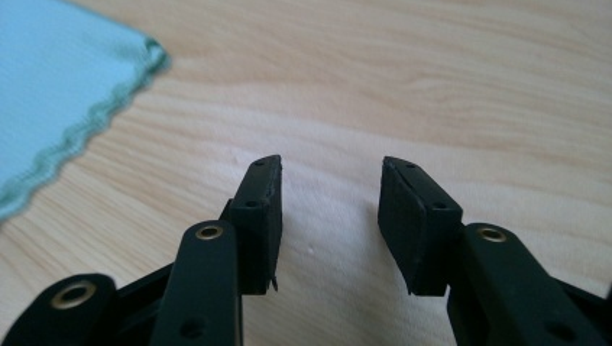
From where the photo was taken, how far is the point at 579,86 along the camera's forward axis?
5.58 inches

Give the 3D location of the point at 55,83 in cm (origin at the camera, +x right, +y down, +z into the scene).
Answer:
(-12.0, -4.3, 14.9)

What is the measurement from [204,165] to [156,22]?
101 millimetres

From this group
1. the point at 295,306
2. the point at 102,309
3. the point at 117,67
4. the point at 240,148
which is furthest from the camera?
the point at 117,67

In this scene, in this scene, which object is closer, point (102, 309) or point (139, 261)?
point (102, 309)

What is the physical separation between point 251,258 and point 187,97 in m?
0.096

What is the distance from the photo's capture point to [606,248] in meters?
0.105

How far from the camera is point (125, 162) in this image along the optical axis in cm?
12.6

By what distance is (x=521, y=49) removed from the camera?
15.5 centimetres

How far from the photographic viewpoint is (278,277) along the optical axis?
0.103 metres

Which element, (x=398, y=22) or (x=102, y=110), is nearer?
(x=102, y=110)

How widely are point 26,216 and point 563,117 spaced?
0.713ft

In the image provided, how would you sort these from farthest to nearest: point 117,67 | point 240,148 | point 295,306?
point 117,67 → point 240,148 → point 295,306

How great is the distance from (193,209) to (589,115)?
0.552 ft

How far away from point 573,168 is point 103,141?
0.190 m

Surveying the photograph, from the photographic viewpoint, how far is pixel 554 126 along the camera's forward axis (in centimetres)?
13.1

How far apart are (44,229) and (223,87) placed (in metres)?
0.088

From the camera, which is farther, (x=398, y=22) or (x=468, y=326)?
(x=398, y=22)

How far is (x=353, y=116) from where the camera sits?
135 millimetres

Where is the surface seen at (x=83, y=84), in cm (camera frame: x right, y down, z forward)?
(-10.6, -4.2, 14.8)

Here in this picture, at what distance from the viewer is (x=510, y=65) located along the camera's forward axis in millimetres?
149

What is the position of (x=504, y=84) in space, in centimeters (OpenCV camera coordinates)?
(9.1, -4.0, 14.3)

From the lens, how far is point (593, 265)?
0.336ft
